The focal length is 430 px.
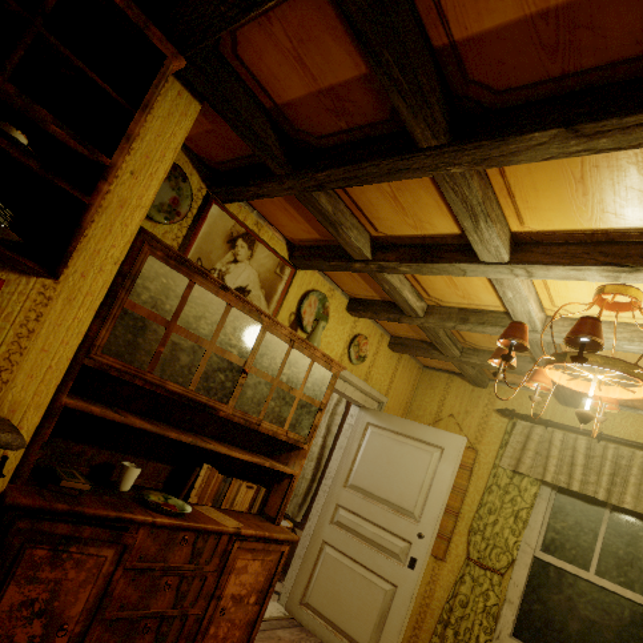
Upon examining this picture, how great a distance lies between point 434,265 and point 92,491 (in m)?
2.21

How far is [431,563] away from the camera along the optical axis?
413 cm

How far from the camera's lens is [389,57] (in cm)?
145

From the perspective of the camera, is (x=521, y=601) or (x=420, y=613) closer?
(x=521, y=601)

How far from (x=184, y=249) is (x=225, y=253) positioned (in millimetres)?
313

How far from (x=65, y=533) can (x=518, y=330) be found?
2274mm

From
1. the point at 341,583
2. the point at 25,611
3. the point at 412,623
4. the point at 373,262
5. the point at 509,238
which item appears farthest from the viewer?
the point at 412,623

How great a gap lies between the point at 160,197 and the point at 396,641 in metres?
3.67

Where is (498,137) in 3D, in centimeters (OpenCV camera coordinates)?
(61, -63, 157)

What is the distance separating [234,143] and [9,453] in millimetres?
1860

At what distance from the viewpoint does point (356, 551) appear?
3730 millimetres

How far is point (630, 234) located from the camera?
6.40 ft

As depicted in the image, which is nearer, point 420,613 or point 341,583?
point 341,583

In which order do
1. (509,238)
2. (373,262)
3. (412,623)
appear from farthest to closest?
(412,623) → (373,262) → (509,238)

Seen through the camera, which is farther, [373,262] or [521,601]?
[521,601]

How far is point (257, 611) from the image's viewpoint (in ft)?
8.69

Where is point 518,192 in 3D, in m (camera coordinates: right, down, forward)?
(0.85, -0.55, 1.96)

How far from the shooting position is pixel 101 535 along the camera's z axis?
1.76 m

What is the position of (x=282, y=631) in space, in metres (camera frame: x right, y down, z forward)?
(-0.34, 2.69, 3.48)

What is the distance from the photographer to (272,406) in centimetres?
275

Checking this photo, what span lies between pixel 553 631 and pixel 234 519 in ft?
9.71

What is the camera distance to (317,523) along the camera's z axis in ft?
13.3

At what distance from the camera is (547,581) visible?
367 cm
